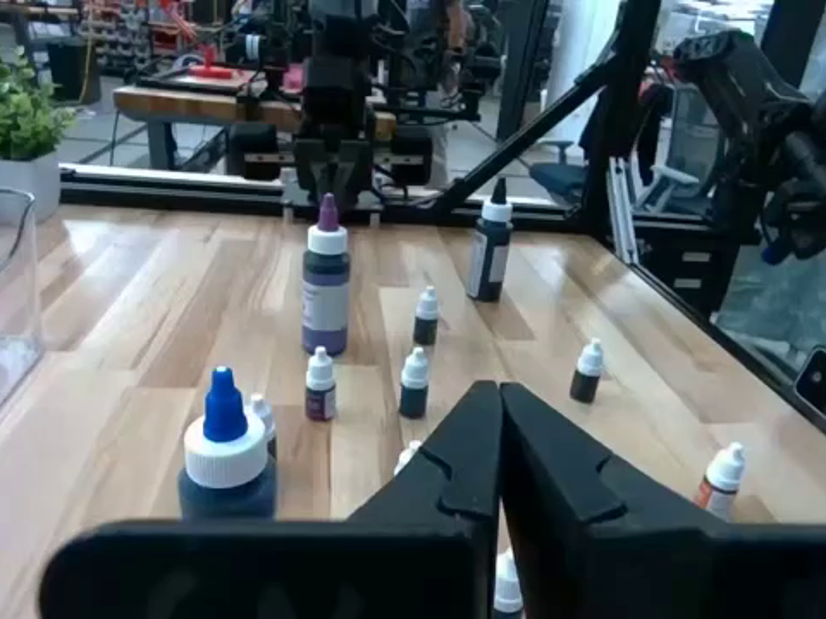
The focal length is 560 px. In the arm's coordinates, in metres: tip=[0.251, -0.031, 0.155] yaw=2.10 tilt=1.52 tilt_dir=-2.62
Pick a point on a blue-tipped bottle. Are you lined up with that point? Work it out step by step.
Blue-tipped bottle: at (228, 478)
Where the gripper would land if it went straight down: below the image
Offset right in the image ≈ -0.082 m
Offset up in the image ≈ 0.060 m
Image right, in the arm's axes = (cos(yaw), sin(yaw)) = (cos(2.10), sin(2.10)) = (-0.505, 0.863)
Image up, in the arm's axes = (-sin(yaw), cos(yaw)) = (-0.863, -0.505)
Move = offset right * image right + offset up * image up = -0.082 * (-0.505, 0.863) + 0.060 * (-0.863, -0.505) = (-0.010, -0.101) m
Goal = tip + move = (0.251, -0.031) + (-0.010, -0.101) = (0.241, -0.132) m
Length of the move = sqrt((-0.010)^2 + (-0.101)^2) = 0.101 m
Lined up (within 0.02 m)? 0.101 >= 0.02, so no
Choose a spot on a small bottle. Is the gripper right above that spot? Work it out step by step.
Small bottle: at (494, 224)
Where the gripper would land if it went straight down: below the image
Offset right in the image ≈ 0.030 m
Offset up in the image ≈ 0.416 m
Image right, in the arm's axes = (cos(yaw), sin(yaw)) = (cos(2.10), sin(2.10)) = (-0.505, 0.863)
Image up, in the arm's axes = (-sin(yaw), cos(yaw)) = (-0.863, -0.505)
Move = offset right * image right + offset up * image up = 0.030 * (-0.505, 0.863) + 0.416 * (-0.863, -0.505) = (-0.374, -0.184) m
Goal = tip + move = (0.251, -0.031) + (-0.374, -0.184) = (-0.123, -0.215) m
Length of the move = sqrt((-0.374)^2 + (-0.184)^2) = 0.417 m
Lined up (within 0.02 m)? 0.417 >= 0.02, so no
